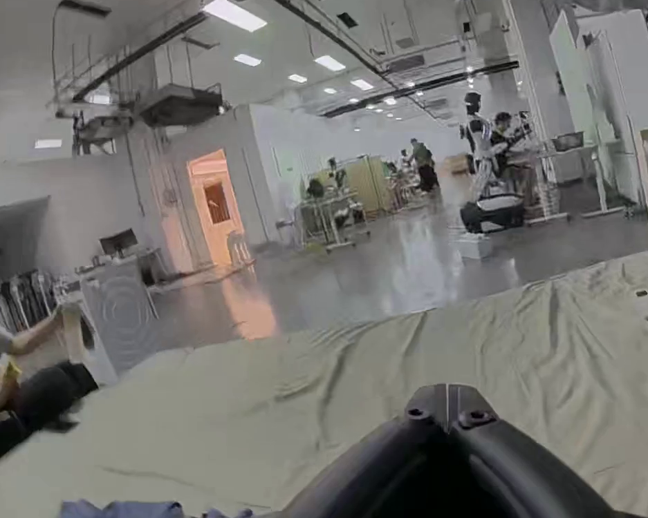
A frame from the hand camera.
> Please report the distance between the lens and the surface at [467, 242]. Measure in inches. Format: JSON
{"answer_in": 132.3}
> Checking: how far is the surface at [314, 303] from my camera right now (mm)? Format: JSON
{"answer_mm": 3663}
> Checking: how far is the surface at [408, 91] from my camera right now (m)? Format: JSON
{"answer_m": 6.872}
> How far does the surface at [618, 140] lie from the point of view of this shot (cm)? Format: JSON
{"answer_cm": 282.5}
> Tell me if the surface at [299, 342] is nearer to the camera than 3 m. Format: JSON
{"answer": true}
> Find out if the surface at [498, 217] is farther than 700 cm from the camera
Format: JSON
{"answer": false}
